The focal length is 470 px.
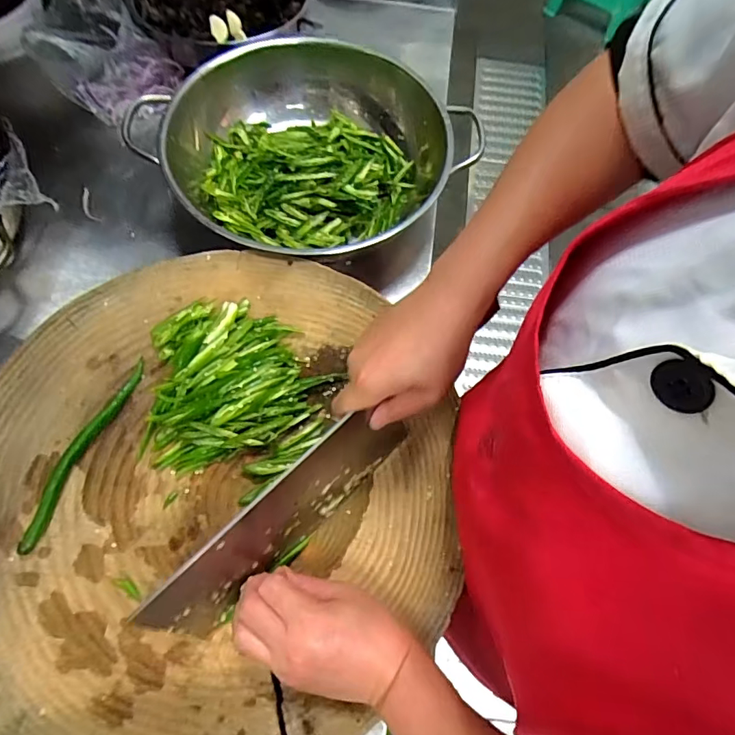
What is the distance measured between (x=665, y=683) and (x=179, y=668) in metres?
0.364

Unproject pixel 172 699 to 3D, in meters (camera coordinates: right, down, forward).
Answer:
(-0.147, 0.252, 0.366)

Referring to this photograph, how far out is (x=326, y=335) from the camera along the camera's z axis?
1.578 feet

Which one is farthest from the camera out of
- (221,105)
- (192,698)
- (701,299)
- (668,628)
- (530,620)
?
(221,105)

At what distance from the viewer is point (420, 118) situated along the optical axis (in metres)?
0.624

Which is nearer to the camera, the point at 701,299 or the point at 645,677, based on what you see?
the point at 645,677

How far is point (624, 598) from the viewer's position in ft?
0.496

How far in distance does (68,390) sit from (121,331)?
0.071 meters

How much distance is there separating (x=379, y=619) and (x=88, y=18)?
876 mm

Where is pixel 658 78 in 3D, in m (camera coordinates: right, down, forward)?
(0.169, -0.168, 0.263)

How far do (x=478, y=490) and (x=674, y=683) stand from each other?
0.149 metres

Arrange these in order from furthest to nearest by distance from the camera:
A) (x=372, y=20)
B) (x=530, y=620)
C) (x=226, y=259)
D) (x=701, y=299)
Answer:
(x=372, y=20) → (x=226, y=259) → (x=530, y=620) → (x=701, y=299)

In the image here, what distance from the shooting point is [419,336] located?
315 mm

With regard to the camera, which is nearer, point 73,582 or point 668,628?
point 668,628

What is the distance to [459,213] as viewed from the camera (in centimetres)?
164.7

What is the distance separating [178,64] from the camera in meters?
0.717

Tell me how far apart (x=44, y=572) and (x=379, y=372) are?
327mm

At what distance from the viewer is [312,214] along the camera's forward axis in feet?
1.923

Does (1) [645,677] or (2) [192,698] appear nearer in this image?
(1) [645,677]

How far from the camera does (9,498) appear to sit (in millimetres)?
418

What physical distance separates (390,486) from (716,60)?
0.364 metres

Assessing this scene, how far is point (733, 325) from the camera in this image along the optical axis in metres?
0.145

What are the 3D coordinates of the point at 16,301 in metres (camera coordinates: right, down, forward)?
(-0.438, -0.084, 0.604)
